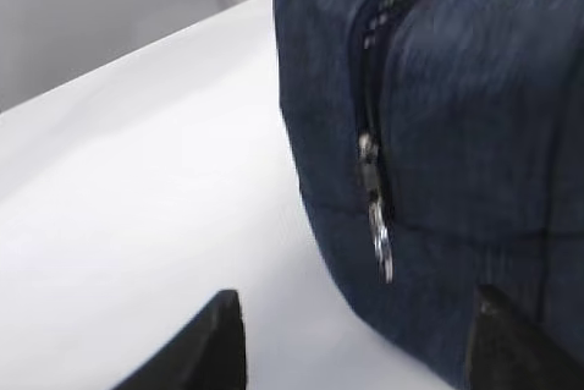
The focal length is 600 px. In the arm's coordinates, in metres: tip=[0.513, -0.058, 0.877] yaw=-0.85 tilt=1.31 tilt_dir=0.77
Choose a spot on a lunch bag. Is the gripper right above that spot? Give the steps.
Lunch bag: pixel (551, 152)
Where the gripper would land: below the picture
Offset right in the picture ~ 0.052 m
Offset up in the picture ~ 0.047 m
Picture right, in the arm's axes = (cos(yaw), sin(yaw)) = (cos(-0.85), sin(-0.85)) = (0.660, -0.751)
Picture up, in the arm's axes = (-sin(yaw), cos(yaw)) = (0.751, 0.660)
Move = offset right * picture right + offset up * picture up = 0.052 * (0.660, -0.751) + 0.047 * (0.751, 0.660) = (0.070, -0.008) m
Target = tip + move = (0.513, -0.058) + (0.070, -0.008) = (0.583, -0.066) m
Length of the move = sqrt(0.070**2 + (-0.008)**2) = 0.070 m
Lined up (within 0.02 m)? 0.070 >= 0.02, so no
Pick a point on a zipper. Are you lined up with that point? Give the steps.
Zipper: pixel (374, 115)
Where the gripper would land: below the picture
Offset right in the picture ~ 0.008 m
Offset up in the picture ~ 0.079 m
Picture right, in the arm's axes = (cos(yaw), sin(yaw)) = (cos(-0.85), sin(-0.85)) = (0.660, -0.751)
Picture up, in the arm's axes = (-sin(yaw), cos(yaw)) = (0.751, 0.660)
Move = offset right * picture right + offset up * picture up = 0.008 * (0.660, -0.751) + 0.079 * (0.751, 0.660) = (0.065, 0.046) m
Target = tip + move = (0.513, -0.058) + (0.065, 0.046) = (0.578, -0.012) m
Length of the move = sqrt(0.065**2 + 0.046**2) = 0.080 m
Lined up (within 0.02 m)? 0.080 >= 0.02, so no
